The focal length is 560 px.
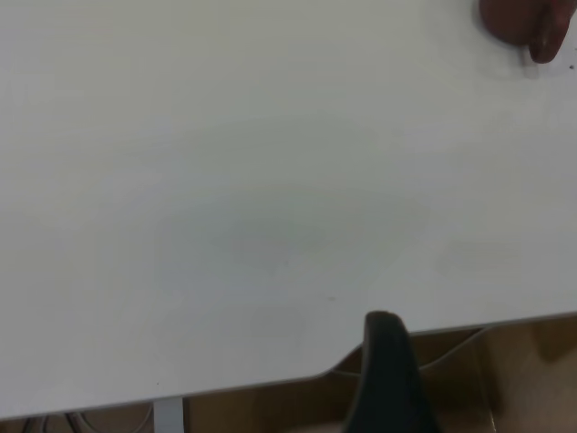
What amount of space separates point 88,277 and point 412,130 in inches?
12.02

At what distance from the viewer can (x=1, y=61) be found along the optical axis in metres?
0.54

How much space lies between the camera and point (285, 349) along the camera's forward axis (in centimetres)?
43.2

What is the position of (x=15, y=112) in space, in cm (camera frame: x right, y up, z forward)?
(-24.9, 9.5, 51.9)

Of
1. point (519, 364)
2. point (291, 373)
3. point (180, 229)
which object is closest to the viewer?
point (291, 373)

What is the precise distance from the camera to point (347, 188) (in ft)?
1.59

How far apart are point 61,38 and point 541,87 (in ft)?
1.50

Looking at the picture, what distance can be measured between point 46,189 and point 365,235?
27.7 cm

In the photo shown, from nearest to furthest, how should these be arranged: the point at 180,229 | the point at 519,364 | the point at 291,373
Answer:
1. the point at 291,373
2. the point at 180,229
3. the point at 519,364

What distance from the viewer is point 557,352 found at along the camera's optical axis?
1.21 metres

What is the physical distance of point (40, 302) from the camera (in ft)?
1.48

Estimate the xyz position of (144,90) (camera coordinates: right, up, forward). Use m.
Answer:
(-0.134, 0.117, 0.526)

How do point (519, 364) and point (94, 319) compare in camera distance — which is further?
point (519, 364)

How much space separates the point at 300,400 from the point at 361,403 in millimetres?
1138

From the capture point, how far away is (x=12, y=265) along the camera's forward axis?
1.519 ft

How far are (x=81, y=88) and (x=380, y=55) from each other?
0.927ft

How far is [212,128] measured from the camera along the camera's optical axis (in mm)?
509

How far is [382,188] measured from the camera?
48.3 centimetres

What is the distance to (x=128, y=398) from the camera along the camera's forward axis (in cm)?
42.1

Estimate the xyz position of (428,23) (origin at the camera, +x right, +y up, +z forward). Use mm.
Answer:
(137, 189, 550)

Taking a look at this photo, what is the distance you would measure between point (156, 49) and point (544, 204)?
0.38 meters

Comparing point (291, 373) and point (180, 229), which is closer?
point (291, 373)

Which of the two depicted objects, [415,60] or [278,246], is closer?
[278,246]
